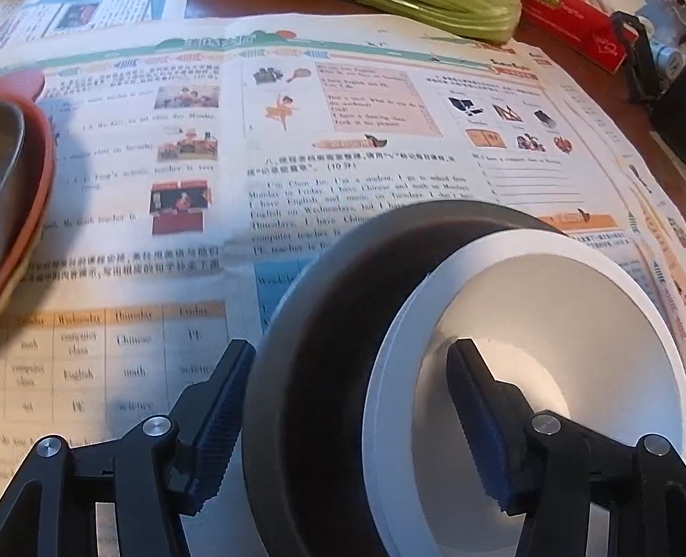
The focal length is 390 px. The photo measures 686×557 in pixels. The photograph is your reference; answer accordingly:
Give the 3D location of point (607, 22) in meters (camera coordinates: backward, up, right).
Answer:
(-0.311, 0.296, 0.313)

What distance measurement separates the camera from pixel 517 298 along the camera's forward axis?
0.109 meters

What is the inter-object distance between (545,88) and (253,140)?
0.836 feet

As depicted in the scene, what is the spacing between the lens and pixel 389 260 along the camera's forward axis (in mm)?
104

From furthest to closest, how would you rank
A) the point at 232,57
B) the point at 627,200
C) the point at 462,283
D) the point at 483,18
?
the point at 483,18, the point at 627,200, the point at 232,57, the point at 462,283

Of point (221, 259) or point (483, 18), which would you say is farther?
point (483, 18)

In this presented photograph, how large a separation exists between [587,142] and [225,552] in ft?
1.071

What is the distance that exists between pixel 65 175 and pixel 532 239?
18.9cm

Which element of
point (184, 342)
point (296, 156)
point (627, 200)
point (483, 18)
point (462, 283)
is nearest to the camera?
point (462, 283)

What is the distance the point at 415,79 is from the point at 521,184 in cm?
9.7

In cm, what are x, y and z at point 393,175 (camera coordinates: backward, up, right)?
(-17.7, 4.7, 2.3)

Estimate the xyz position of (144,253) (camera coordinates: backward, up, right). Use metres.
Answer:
(-0.135, 0.008, -0.075)

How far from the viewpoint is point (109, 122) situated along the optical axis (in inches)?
6.38

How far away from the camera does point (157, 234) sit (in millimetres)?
141

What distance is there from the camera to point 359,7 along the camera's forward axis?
27.3cm

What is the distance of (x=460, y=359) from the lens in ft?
0.337

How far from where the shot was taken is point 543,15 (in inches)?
13.74

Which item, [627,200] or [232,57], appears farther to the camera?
[627,200]

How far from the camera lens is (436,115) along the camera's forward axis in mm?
210

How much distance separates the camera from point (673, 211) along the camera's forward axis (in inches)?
9.66

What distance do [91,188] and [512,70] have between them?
312 millimetres

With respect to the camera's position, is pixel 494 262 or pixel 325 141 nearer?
pixel 494 262

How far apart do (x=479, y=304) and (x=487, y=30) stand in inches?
11.20
